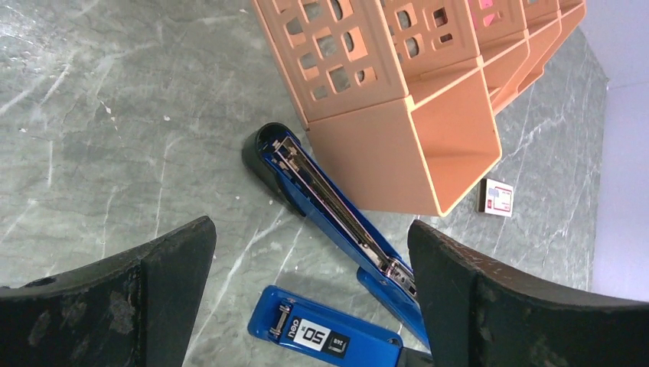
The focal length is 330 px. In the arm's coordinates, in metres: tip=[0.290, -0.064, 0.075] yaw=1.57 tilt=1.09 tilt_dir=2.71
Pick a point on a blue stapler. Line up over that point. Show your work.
Blue stapler: at (275, 157)
Spot straight below the gripper: (244, 217)
Error right in the picture ≈ 0.006 m
Error up in the picture ≈ 0.035 m
Picture right, in the arm's axes = (cos(yaw), sin(yaw)) = (cos(1.57), sin(1.57)) = (0.001, 1.000)
Picture up, in the arm's axes = (-sin(yaw), cos(yaw)) = (-1.000, 0.001)
Move = error right · picture right + error up · picture up = 0.006 · (0.001, 1.000) + 0.035 · (-1.000, 0.001) = (-0.035, 0.006) m
Target = tip + move = (0.290, -0.064) + (-0.035, 0.006) = (0.255, -0.058) m
Distance to move = √((-0.035)² + 0.006²) = 0.036 m
Lined up before moving (within 0.02 m)? 0.036 ≥ 0.02, so no
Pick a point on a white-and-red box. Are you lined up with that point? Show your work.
White-and-red box: at (497, 191)
Spot straight below the gripper: (244, 217)
Error right in the picture ≈ 0.308 m
Error up in the picture ≈ 0.023 m
Picture right, in the arm's axes = (cos(yaw), sin(yaw)) = (cos(1.57), sin(1.57)) = (0.001, 1.000)
Picture up, in the arm's axes = (-sin(yaw), cos(yaw)) = (-1.000, 0.001)
Move = error right · picture right + error up · picture up = 0.308 · (0.001, 1.000) + 0.023 · (-1.000, 0.001) = (-0.023, 0.308) m
Target = tip + move = (0.290, -0.064) + (-0.023, 0.308) = (0.267, 0.244) m
Distance to move = √((-0.023)² + 0.308²) = 0.309 m
Lined up (within 0.02 m)? 0.309 ≥ 0.02, so no
